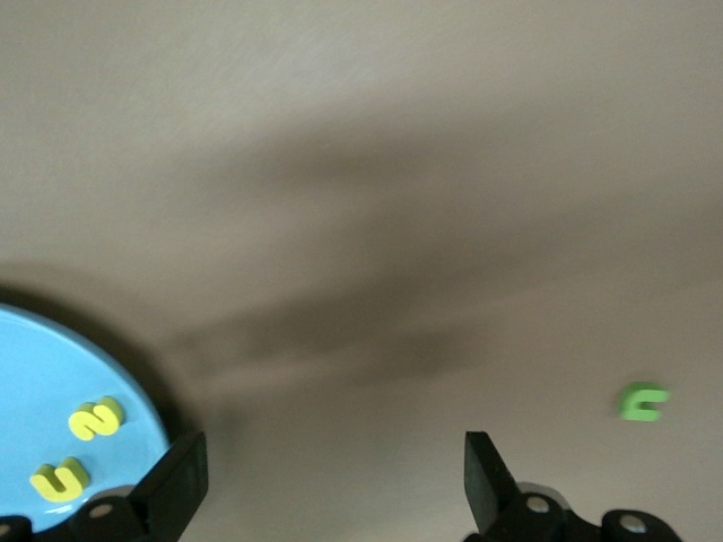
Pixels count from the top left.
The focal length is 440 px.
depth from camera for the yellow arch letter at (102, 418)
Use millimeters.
The yellow arch letter at (102, 418) sits about 233mm away.

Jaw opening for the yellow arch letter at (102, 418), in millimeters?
Something like 17mm.

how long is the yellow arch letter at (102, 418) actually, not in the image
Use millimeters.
Around 29mm, longest side.

